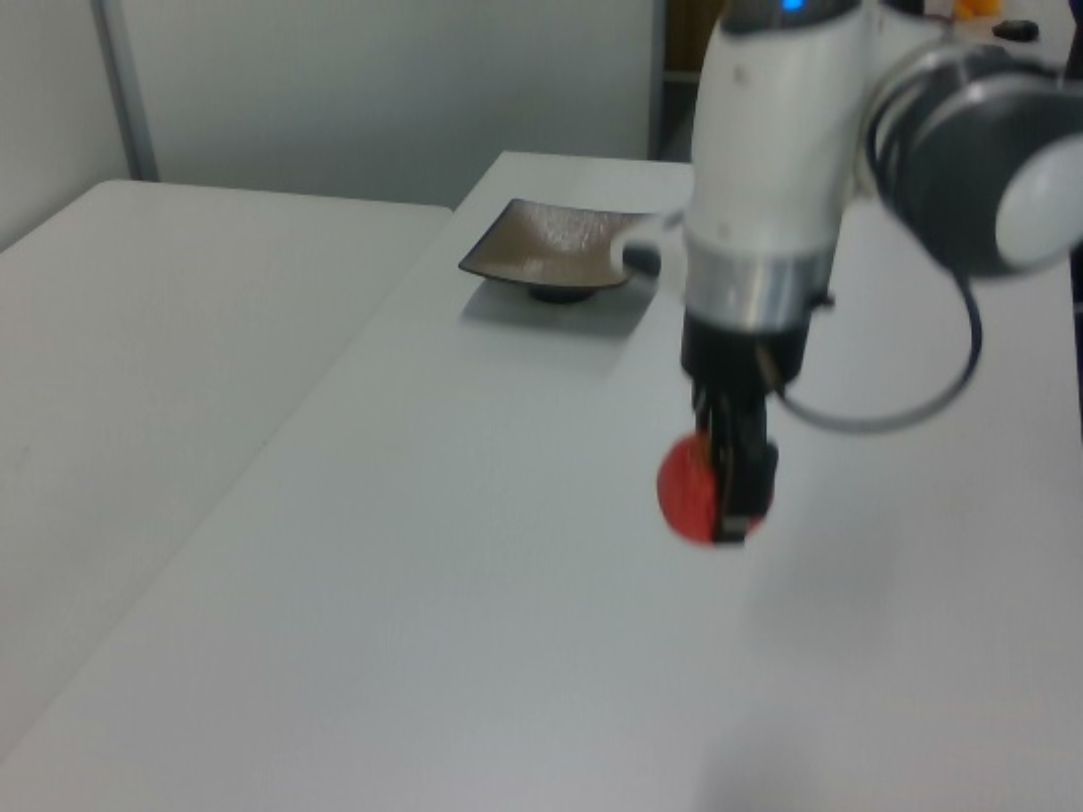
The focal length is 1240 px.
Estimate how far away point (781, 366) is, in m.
0.748
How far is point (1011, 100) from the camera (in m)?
0.599
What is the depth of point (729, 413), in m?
0.769
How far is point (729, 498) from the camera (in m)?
0.771
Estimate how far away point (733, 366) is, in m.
0.746
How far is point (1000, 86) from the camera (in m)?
0.610
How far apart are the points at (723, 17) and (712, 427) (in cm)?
25.3
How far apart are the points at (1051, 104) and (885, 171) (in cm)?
8.9
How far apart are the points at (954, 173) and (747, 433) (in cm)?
20.6
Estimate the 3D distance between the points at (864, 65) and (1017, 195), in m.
0.108
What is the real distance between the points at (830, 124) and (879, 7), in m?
0.064
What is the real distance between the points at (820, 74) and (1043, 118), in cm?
10.7
